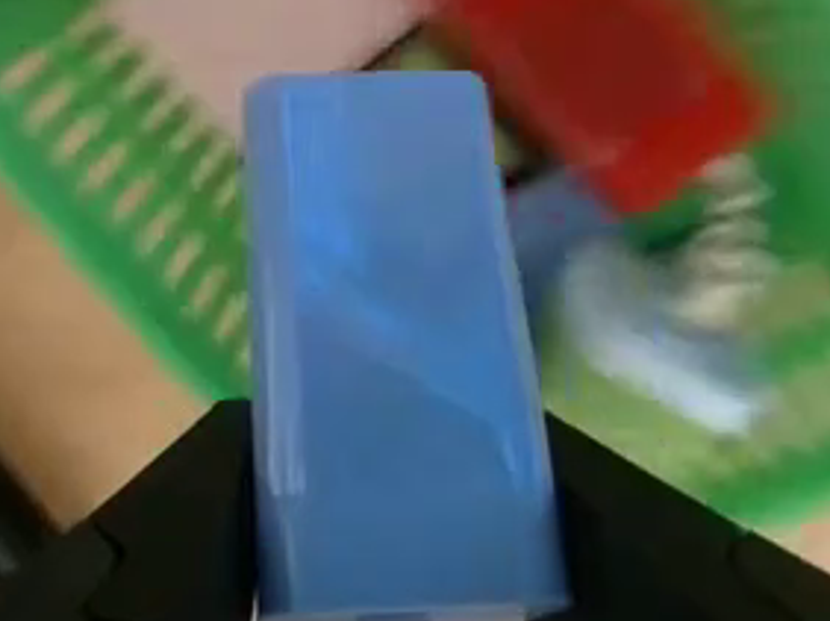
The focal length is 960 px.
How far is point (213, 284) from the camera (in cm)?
17.5
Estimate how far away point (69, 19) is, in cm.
16.5
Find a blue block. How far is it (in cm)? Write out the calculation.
Position in the image: (387, 342)
Edges: (254, 363), (531, 354)
Size in the image = √((531 − 254)² + (363 − 354)²) = 277 px
Actual size ≈ 2.5 cm
Distance from the camera = focal length × actual size / size in the image = 960 × 2.5 / 277 = 8.7 cm
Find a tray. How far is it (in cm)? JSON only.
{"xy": [810, 125], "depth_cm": 14.3}
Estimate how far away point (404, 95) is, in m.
0.095
